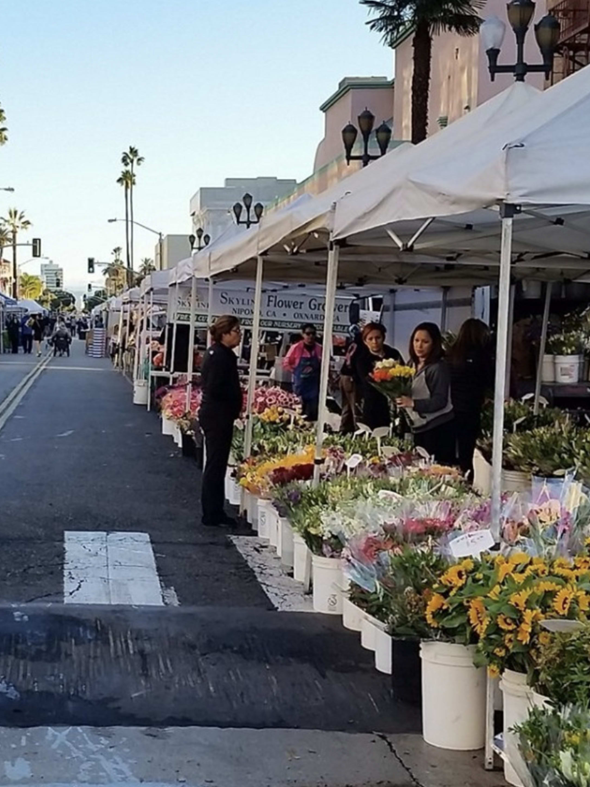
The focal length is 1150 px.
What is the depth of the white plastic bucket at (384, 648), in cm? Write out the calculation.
Endpoints: (383, 628), (383, 673)
True size ≈ 22.4 cm
Apparent size = 673 − 628 = 45 px
Distance from the camera = focal length × true size ÷ apparent size = 1150 × 22.4 ÷ 45 = 572.4 cm
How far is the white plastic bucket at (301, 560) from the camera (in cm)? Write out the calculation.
Endpoints: (303, 539), (303, 592)
True size ≈ 35.2 cm
Apparent size = 592 − 539 = 53 px
Distance from the camera = focal length × true size ÷ apparent size = 1150 × 35.2 ÷ 53 = 763.8 cm
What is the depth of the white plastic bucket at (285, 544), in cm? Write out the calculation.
Endpoints: (285, 518), (284, 570)
True size ≈ 37.7 cm
Apparent size = √((285 − 284)² + (570 − 518)²) = 52 px
Distance from the camera = focal length × true size ÷ apparent size = 1150 × 37.7 ÷ 52 = 833.8 cm
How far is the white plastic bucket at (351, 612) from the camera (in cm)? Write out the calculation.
Endpoints: (349, 598), (349, 630)
True size ≈ 18.0 cm
Apparent size = 630 − 598 = 32 px
Distance from the camera = focal length × true size ÷ apparent size = 1150 × 18.0 ÷ 32 = 646.9 cm
